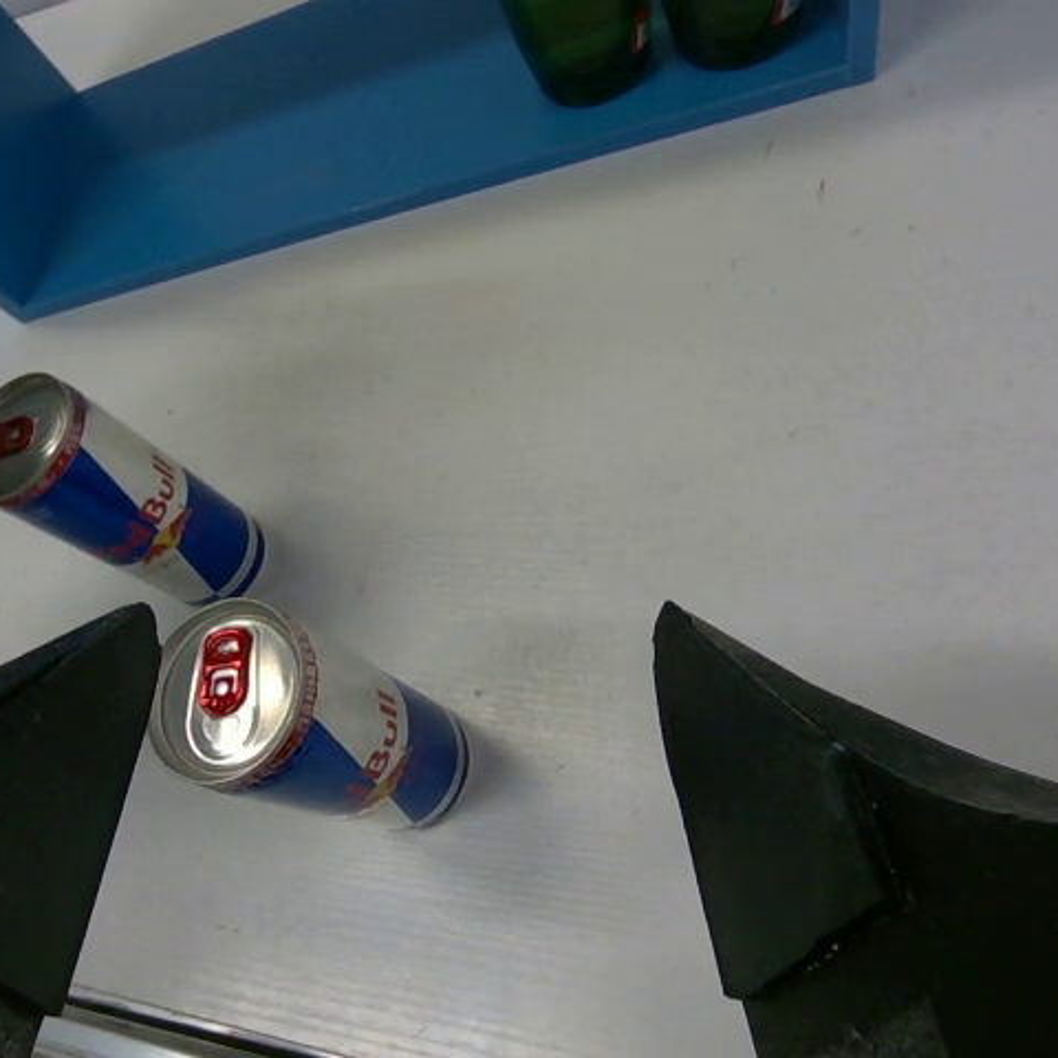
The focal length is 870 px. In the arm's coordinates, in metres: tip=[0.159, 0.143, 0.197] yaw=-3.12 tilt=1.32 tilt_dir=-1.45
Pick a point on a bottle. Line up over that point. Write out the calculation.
Bottle: pixel (583, 45)
Spot straight below the gripper: (624, 781)
Offset right in the image ~ 0.018 m, ignoring height (the point only appears left of the landing spot because of the viewpoint)
Offset up in the image ~ 0.330 m
Image right, in the arm's axes = (cos(yaw), sin(yaw)) = (cos(-3.12), sin(-3.12)) = (-1.000, -0.022)
Image up, in the arm's axes = (-sin(yaw), cos(yaw)) = (0.022, -1.000)
Move = offset right * image right + offset up * image up = 0.018 * (-1.000, -0.022) + 0.330 * (0.022, -1.000) = (-0.011, -0.330) m
Goal = tip + move = (0.159, 0.143) + (-0.011, -0.330) = (0.148, -0.187) m
Distance to move = sqrt((-0.011)**2 + (-0.330)**2) = 0.330 m
Already lined up (within 0.02 m)? 0.330 >= 0.02, so no
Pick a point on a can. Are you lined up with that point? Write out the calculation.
Can: pixel (45, 452)
Spot straight below the gripper: (624, 781)
Offset right in the image ~ -0.169 m
Offset up in the image ~ 0.103 m
Image right, in the arm's axes = (cos(yaw), sin(yaw)) = (cos(-3.12), sin(-3.12)) = (-1.000, -0.022)
Image up, in the arm's axes = (-sin(yaw), cos(yaw)) = (0.022, -1.000)
Move = offset right * image right + offset up * image up = -0.169 * (-1.000, -0.022) + 0.103 * (0.022, -1.000) = (0.171, -0.099) m
Goal = tip + move = (0.159, 0.143) + (0.171, -0.099) = (0.330, 0.044) m
Distance to move = sqrt(0.171**2 + (-0.099)**2) = 0.198 m
Lined up (within 0.02 m)? 0.198 >= 0.02, so no
